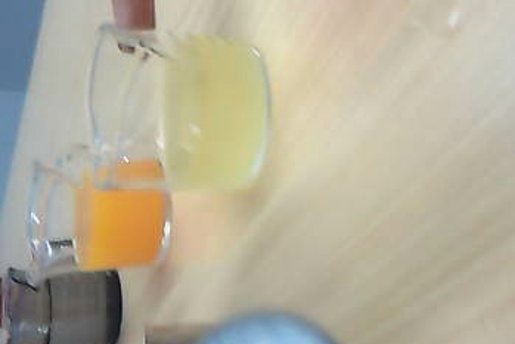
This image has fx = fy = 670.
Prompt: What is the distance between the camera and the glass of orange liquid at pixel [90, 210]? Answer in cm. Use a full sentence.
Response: The glass of orange liquid at pixel [90, 210] sits 32.6 cm from the camera.

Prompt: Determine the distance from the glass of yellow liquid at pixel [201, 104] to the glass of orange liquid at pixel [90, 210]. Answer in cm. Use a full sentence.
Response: The Euclidean distance from the glass of yellow liquid at pixel [201, 104] to the glass of orange liquid at pixel [90, 210] measures 12.2 cm.

